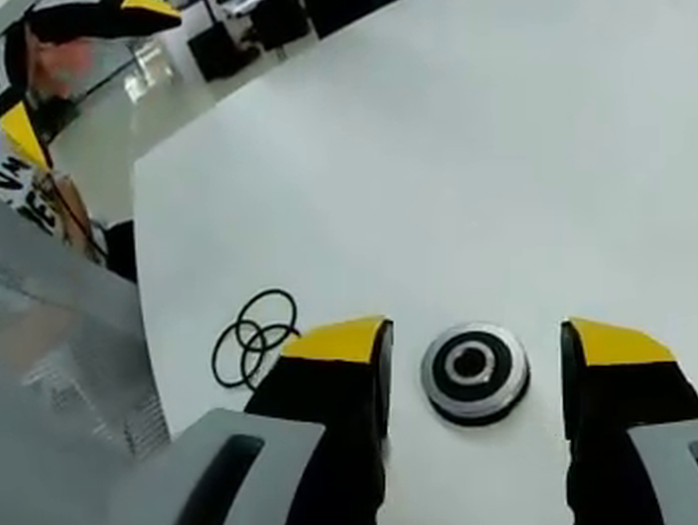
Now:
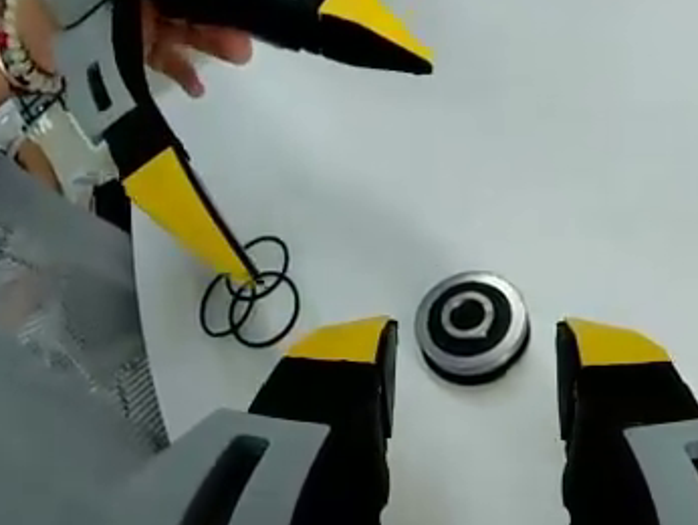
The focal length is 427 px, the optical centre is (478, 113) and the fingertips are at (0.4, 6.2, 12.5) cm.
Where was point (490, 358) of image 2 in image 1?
[493, 402]
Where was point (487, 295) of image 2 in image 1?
[487, 344]
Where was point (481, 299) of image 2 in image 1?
[482, 348]
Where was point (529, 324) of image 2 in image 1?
[529, 365]
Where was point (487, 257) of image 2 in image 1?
[485, 306]
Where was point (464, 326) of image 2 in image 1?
[467, 373]
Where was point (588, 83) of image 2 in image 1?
[579, 124]
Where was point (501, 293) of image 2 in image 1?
[501, 341]
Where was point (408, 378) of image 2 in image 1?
[415, 420]
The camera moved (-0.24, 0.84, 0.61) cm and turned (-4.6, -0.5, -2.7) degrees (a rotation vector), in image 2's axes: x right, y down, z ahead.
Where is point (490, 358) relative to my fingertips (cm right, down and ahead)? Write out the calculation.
Same point in image 1: (493, 402)
Lens distortion: too large to triangulate
Depth by eye ≈ 12.9 cm
Right of the camera ≈ 0.4 cm
Down from the camera ≈ 8.4 cm
Offset = (right, down, depth) − fingertips = (0.4, 8.4, 12.9) − (0.4, 6.2, 12.5) = (0.0, 2.2, 0.4) cm
Between the fingers? no
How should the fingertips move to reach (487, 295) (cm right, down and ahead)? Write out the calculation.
Same point in image 1: (487, 344)
Lens distortion: too large to triangulate
Depth by eye ≈ 14.7 cm
Right of the camera ≈ 0.3 cm
Down from the camera ≈ 6.7 cm
Offset = (right, down, depth) − fingertips = (0.3, 6.7, 14.7) − (0.4, 6.2, 12.5) = (-0.1, 0.5, 2.2) cm
Between the fingers? no
